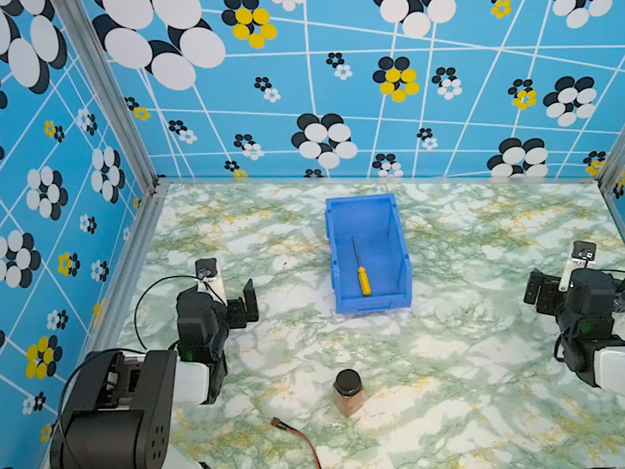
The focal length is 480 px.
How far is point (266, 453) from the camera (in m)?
0.822
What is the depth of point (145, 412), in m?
0.467
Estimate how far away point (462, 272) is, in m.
1.055
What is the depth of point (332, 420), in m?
0.853
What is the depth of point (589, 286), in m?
0.700
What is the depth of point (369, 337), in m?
0.951
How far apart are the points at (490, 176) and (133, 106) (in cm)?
89.4
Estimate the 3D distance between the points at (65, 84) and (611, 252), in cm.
119.7
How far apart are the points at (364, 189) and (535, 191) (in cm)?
43.1
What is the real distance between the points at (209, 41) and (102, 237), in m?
0.514
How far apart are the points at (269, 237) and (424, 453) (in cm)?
56.5
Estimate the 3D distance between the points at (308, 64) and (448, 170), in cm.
46.3
